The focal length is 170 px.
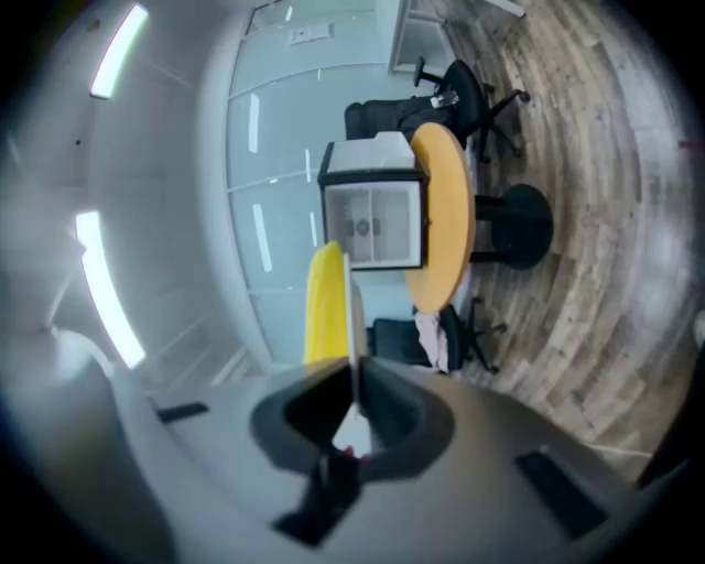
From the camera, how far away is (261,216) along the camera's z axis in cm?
132.1

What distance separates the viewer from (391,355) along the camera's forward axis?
1372 mm

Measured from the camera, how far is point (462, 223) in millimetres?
406

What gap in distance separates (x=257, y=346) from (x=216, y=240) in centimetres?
135.1

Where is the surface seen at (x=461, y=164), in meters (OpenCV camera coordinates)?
(0.292, -0.312, 0.356)

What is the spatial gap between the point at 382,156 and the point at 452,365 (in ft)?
4.109

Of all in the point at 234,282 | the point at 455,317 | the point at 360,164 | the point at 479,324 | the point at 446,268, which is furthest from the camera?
the point at 234,282

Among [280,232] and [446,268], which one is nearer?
[446,268]

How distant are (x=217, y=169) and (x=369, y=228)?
65.40 inches

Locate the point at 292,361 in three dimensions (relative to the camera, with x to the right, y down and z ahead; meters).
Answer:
(-0.778, 1.051, 1.889)

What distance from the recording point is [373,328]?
1516 millimetres

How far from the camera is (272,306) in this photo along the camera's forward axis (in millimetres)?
1631

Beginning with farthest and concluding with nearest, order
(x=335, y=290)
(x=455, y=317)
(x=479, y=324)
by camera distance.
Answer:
(x=479, y=324) > (x=455, y=317) > (x=335, y=290)

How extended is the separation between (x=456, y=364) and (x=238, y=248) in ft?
6.780

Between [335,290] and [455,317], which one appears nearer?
[335,290]

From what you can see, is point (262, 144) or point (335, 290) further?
point (262, 144)

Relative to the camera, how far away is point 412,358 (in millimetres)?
1303

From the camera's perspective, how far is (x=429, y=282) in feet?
2.269

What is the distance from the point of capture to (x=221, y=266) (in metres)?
1.521

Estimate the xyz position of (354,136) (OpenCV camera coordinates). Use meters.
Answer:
(-0.002, -1.009, 0.964)

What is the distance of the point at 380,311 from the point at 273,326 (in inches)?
47.01

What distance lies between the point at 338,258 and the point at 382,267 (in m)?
0.595

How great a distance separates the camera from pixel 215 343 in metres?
1.816
